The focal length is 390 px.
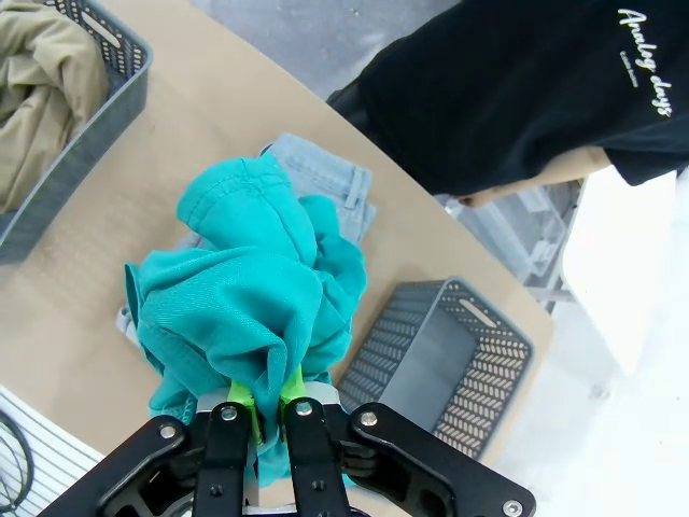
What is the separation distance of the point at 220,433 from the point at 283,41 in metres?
1.651

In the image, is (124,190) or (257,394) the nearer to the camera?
(257,394)

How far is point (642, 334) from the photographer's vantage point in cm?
100.2

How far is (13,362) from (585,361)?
205.6 centimetres

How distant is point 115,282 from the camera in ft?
1.421

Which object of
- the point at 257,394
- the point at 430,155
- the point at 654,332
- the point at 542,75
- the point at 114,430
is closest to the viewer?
the point at 257,394

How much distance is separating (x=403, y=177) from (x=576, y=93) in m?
0.297

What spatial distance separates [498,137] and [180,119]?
433 mm

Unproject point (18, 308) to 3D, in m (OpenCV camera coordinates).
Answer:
(-0.423, 0.053, 0.376)

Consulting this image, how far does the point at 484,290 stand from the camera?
0.673 metres

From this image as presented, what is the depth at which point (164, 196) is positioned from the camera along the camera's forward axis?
458 mm

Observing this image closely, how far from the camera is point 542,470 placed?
1436 millimetres

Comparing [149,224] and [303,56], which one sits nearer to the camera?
[149,224]

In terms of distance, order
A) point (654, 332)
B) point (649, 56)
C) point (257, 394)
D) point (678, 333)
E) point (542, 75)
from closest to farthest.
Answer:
point (257, 394), point (649, 56), point (542, 75), point (678, 333), point (654, 332)

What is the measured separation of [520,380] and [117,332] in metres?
0.574

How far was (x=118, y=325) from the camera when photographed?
416 mm

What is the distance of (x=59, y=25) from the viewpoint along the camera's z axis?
10.65 inches

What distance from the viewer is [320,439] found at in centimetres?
9.1

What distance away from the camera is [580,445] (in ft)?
4.472

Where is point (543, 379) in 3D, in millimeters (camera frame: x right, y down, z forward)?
(1003, 571, 1757)

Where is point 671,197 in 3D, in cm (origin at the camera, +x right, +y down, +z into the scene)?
(129.7, -27.7, 114.7)

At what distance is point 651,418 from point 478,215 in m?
1.207
